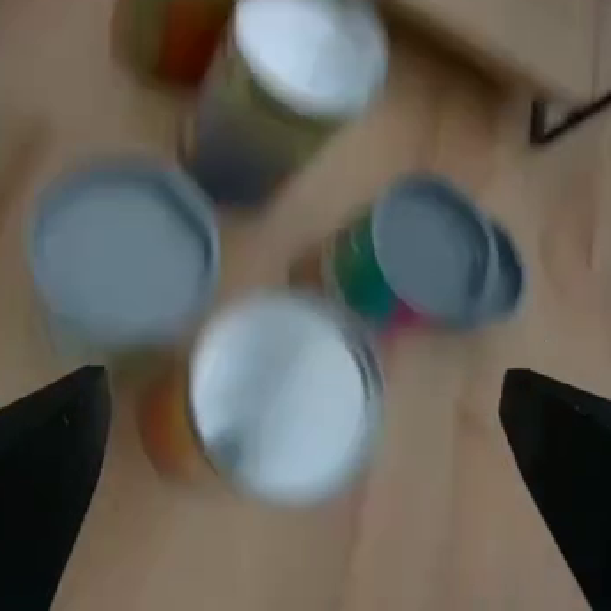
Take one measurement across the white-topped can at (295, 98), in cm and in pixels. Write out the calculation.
Physical span ≈ 5.9 cm
Opposite edges: (213, 65), (349, 120)
Apparent span = √((349 − 213)² + (120 − 65)²) = 147 px
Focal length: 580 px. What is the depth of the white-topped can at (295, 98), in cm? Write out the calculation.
Depth = focal length × physical span / apparent span = 580 × 5.9 / 147 = 23.3 cm
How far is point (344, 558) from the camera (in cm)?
28.1
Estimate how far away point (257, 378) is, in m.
0.18
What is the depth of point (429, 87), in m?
0.38
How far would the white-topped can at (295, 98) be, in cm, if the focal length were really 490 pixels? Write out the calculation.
Depth = focal length × physical span / apparent span = 490 × 5.9 / 147 = 19.7 cm
